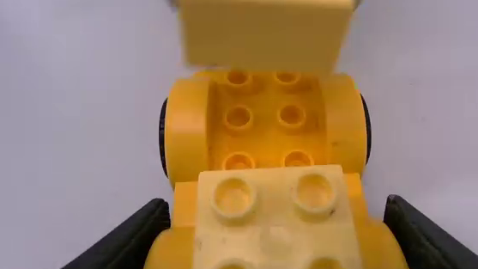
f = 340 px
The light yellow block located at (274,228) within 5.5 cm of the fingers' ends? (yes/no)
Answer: Yes.
